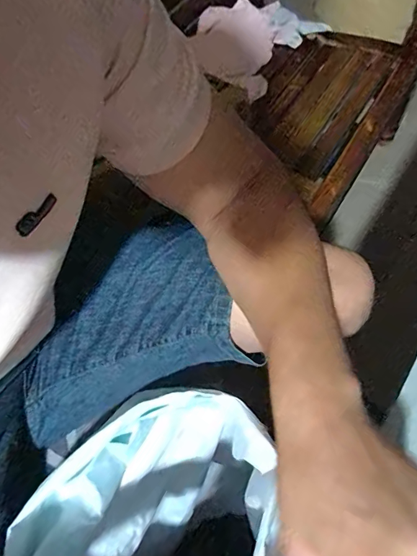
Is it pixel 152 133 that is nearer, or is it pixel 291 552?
pixel 291 552

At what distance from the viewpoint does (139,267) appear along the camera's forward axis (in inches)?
17.58

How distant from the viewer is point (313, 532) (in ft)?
0.688

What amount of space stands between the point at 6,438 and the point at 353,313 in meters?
0.365

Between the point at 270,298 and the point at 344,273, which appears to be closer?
the point at 270,298

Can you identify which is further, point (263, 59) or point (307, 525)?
point (263, 59)

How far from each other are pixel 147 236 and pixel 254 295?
0.187 m

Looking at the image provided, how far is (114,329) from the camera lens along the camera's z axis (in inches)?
17.77

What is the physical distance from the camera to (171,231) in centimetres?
45.9

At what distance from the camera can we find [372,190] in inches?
44.72

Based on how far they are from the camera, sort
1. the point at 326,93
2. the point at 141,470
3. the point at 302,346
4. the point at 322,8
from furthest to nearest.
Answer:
the point at 322,8, the point at 326,93, the point at 141,470, the point at 302,346

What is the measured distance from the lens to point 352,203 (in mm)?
1158

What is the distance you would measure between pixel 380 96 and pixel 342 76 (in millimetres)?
95

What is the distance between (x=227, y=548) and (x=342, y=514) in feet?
1.895

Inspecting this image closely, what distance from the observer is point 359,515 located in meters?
0.197

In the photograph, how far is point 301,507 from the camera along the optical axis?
0.214 m

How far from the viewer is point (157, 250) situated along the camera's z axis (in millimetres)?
448

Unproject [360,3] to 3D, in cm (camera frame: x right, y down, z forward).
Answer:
(38.8, -68.4, 113.3)

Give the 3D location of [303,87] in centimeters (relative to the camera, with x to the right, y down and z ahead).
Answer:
(21.3, -41.1, 97.4)

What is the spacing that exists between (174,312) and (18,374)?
0.178 m

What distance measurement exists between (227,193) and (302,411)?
20.7 centimetres

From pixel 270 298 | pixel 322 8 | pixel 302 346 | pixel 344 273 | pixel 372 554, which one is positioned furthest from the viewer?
pixel 322 8

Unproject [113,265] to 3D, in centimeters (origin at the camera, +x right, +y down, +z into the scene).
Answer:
(-9.8, -1.0, 45.7)
